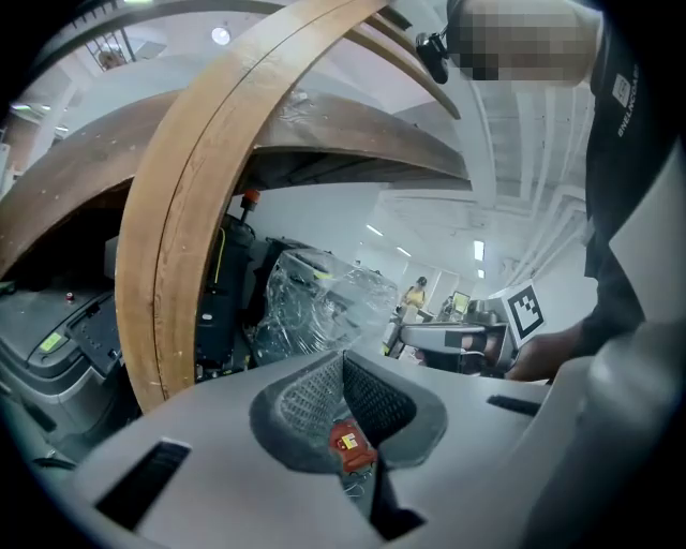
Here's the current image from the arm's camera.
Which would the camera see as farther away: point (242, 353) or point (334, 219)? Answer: Point (334, 219) lies farther out.
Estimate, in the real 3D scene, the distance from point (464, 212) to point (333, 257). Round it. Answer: roughly 2.5m
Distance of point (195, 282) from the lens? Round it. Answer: About 0.2m from the camera.
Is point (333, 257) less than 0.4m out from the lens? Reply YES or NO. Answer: NO
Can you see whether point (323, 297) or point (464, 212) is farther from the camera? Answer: Point (464, 212) lies farther out.
